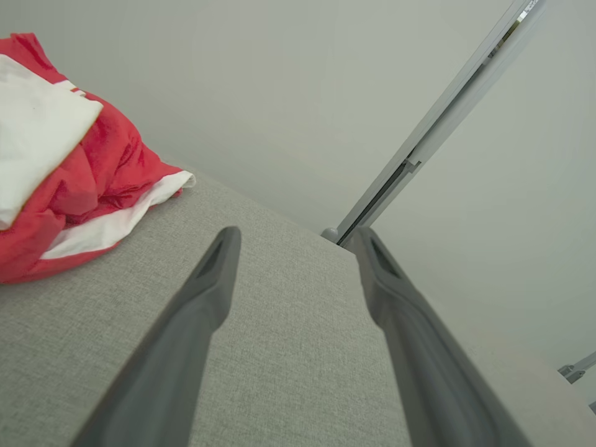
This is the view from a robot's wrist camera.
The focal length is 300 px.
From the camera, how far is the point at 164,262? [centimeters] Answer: 27.0cm
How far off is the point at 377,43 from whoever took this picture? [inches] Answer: 25.0in
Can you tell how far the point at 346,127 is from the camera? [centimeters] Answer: 72.0cm
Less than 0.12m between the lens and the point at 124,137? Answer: no
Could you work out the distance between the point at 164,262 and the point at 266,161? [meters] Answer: 0.542m
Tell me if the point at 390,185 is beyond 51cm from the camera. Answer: yes
